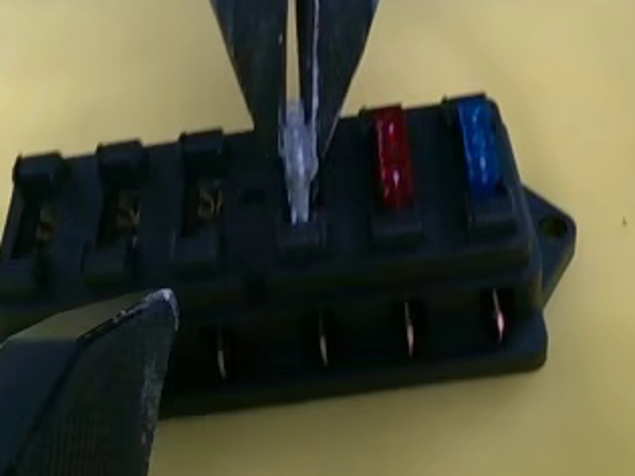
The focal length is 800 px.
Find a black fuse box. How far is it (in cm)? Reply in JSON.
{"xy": [418, 275], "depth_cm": 13.1}
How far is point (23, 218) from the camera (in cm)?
14.3
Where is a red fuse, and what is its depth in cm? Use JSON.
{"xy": [396, 178], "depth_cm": 13.4}
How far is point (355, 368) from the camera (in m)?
0.138
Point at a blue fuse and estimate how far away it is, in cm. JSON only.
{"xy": [472, 111], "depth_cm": 14.1}
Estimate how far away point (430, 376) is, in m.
0.140
